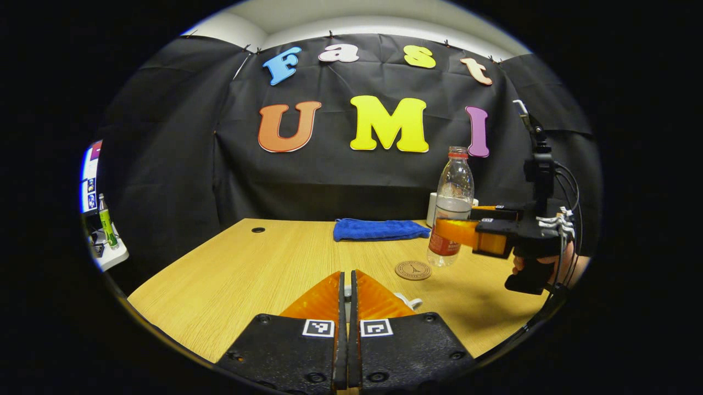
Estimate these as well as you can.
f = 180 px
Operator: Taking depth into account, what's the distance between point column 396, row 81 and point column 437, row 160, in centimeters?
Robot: 48.4 centimeters
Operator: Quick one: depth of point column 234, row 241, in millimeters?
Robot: 465 millimeters
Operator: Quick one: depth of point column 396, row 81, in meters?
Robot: 0.638 meters
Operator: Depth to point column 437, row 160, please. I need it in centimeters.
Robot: 68.0 centimeters
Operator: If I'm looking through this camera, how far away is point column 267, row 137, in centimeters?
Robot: 71.0 centimeters
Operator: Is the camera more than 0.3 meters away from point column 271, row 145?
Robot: yep
